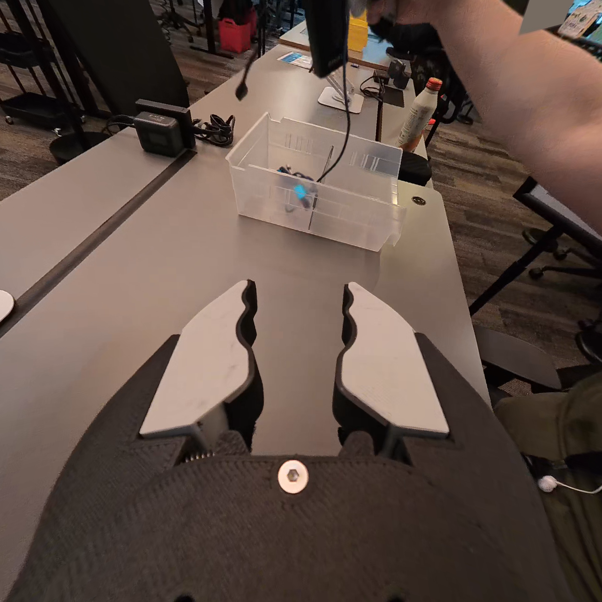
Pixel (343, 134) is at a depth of 50 cm.
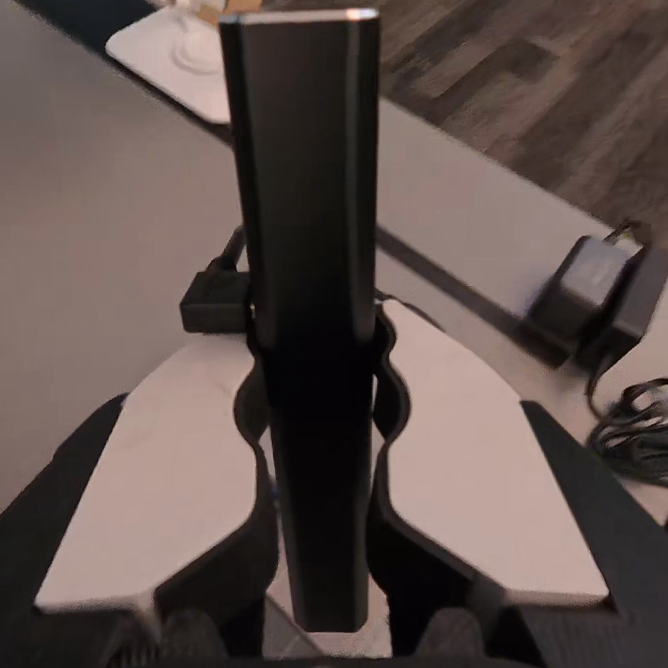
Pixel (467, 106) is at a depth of 172 cm.
